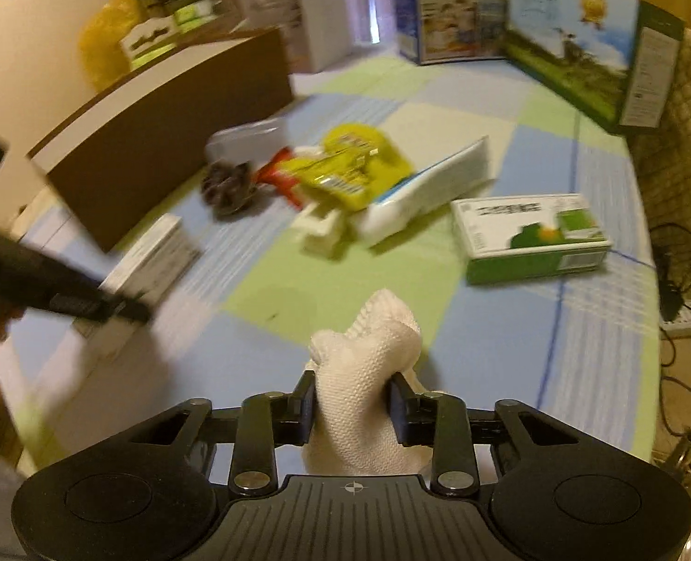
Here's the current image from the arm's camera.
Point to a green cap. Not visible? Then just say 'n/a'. n/a
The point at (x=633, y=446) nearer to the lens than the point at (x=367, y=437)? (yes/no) No
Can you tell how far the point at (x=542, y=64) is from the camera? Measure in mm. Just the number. 394
